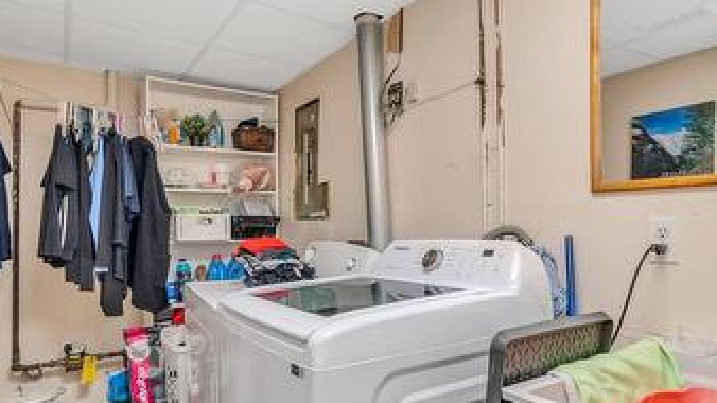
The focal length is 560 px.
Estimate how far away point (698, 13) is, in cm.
150.1
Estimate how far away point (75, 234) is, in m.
2.54
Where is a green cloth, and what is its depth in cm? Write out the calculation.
Location: (622, 378)
Endpoints: (578, 389), (675, 365)
Apparent span = √((675 − 578)² + (389 − 365)²) = 100 px
Real span ≈ 22.0 cm
Distance = focal length × real span / apparent span = 560 × 22.0 / 100 = 123.2 cm
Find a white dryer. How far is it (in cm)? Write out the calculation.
Location: (338, 257)
Endpoints: (302, 255), (378, 257)
Apparent span = √((378 − 302)² + (257 − 255)²) = 76 px
Real span ≈ 30.2 cm
Distance = focal length × real span / apparent span = 560 × 30.2 / 76 = 222.5 cm
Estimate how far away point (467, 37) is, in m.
2.06
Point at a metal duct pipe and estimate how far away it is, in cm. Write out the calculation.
Location: (374, 126)
Endpoints: (368, 13), (380, 249)
Apparent span = √((380 − 368)² + (249 − 13)²) = 236 px
Real span ≈ 100.5 cm
Distance = focal length × real span / apparent span = 560 × 100.5 / 236 = 238.5 cm
